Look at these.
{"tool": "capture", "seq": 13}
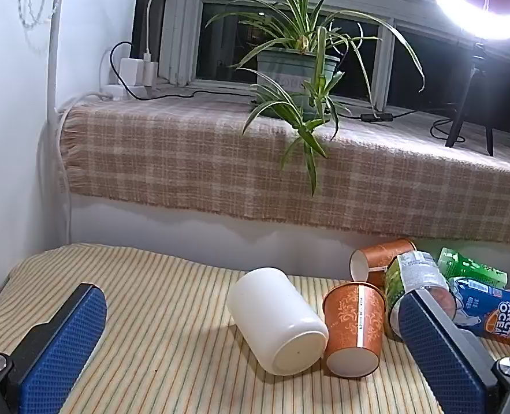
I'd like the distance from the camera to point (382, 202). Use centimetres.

48.1 cm

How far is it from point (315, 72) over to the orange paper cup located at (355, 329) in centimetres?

31.1 cm

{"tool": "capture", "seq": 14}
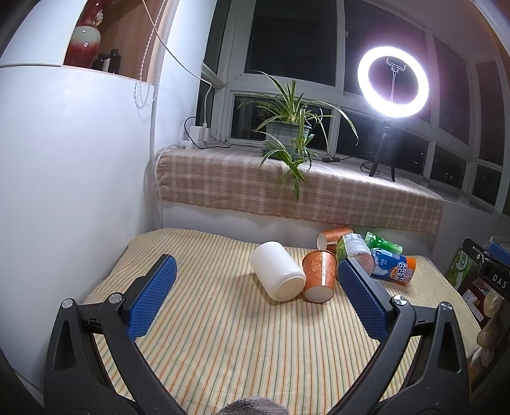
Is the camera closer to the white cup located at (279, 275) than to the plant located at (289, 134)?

yes

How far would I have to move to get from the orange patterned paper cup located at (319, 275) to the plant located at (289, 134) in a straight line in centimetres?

40.1 cm

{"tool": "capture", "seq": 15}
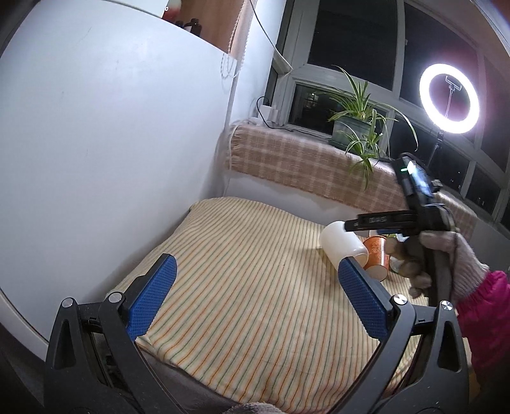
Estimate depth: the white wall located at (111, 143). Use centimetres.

20.9 cm

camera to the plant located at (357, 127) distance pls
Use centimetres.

51.7 cm

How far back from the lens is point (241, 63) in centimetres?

45.2 cm

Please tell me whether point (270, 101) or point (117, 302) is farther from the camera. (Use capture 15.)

point (270, 101)

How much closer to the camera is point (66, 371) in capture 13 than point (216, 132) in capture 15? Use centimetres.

42.4 cm

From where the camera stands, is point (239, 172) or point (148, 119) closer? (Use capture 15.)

point (148, 119)

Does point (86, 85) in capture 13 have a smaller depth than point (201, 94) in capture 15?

no

